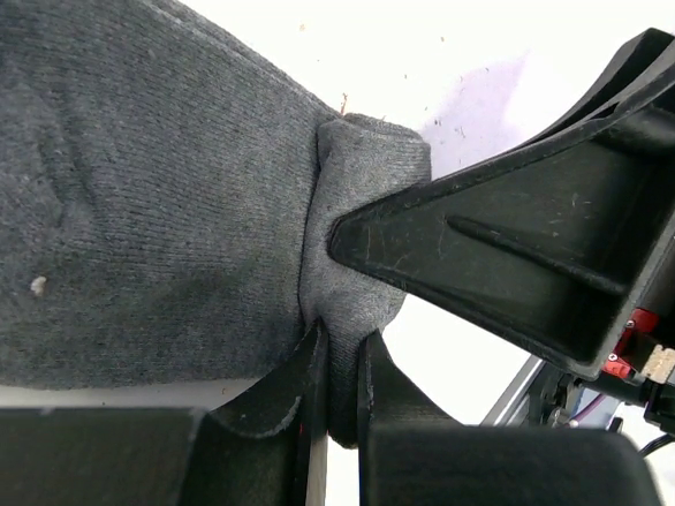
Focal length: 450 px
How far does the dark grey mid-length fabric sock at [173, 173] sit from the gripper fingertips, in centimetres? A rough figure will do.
About 7 cm.

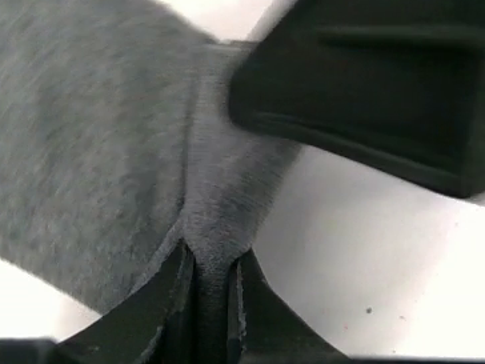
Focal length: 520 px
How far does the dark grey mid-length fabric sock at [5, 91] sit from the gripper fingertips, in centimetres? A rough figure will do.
About 8 cm.

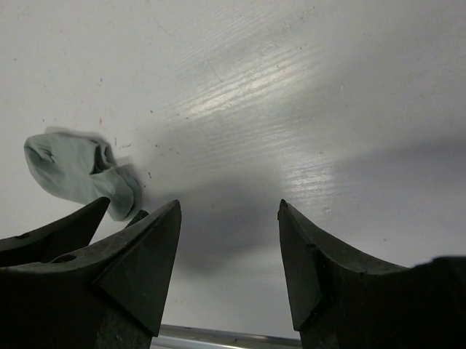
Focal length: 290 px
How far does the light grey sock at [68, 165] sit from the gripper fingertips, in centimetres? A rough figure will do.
About 27 cm.

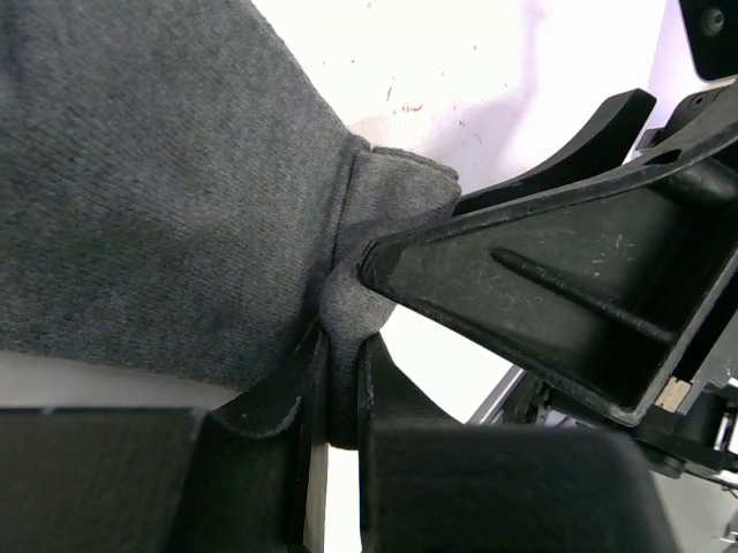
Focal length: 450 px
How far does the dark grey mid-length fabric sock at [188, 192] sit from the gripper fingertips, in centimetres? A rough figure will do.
About 7 cm.

